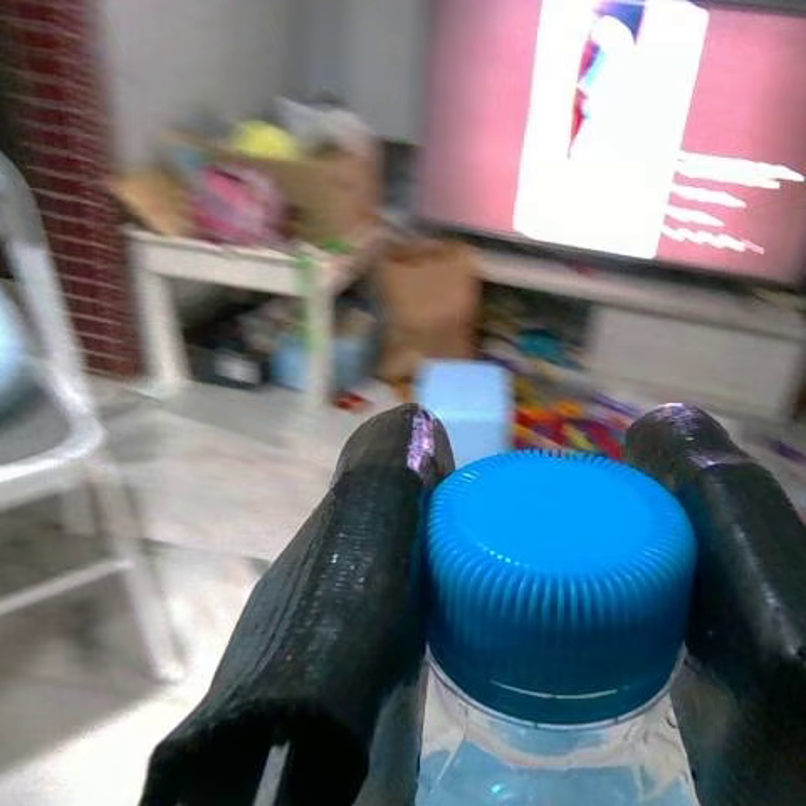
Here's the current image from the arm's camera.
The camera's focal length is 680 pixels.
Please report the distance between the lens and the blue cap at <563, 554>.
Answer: About 2.6 in from the camera.
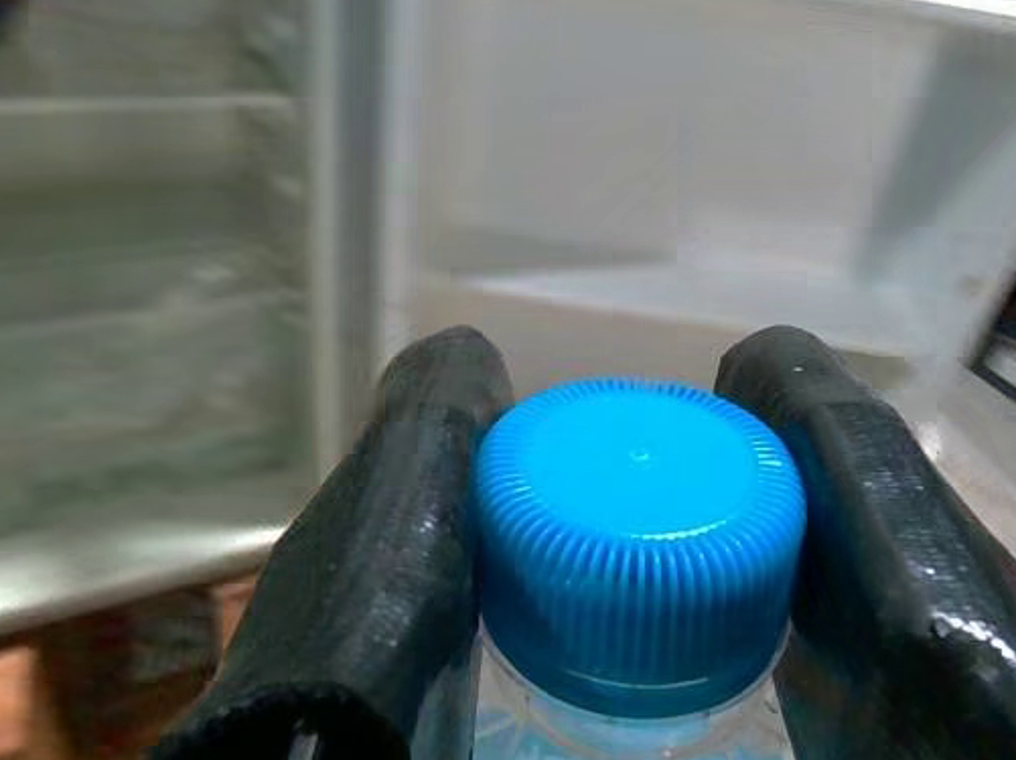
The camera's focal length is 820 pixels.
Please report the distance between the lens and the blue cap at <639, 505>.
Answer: About 2.7 in from the camera.
